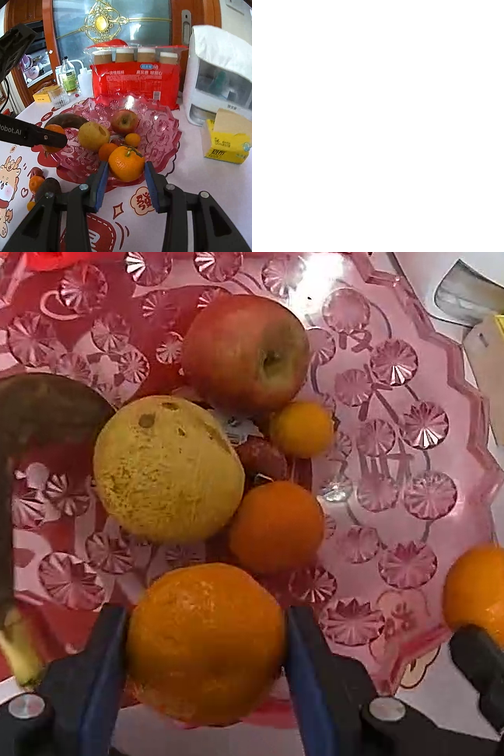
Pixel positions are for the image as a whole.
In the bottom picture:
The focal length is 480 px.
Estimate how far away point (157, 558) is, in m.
0.237
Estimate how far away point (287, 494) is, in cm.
20.7
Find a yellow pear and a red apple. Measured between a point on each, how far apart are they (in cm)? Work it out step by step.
Yellow pear: pixel (167, 468), depth ≈ 17.7 cm
Red apple: pixel (244, 353), depth ≈ 22.2 cm
Difference in the image plane ≈ 6.7 cm
Depth difference = 22.2 − 17.7 = 4.5 cm
Total distance = √(difference in the image plane² + depth difference²) = √(6.7² + 4.5²) = 8.1 cm
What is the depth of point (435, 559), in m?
0.207
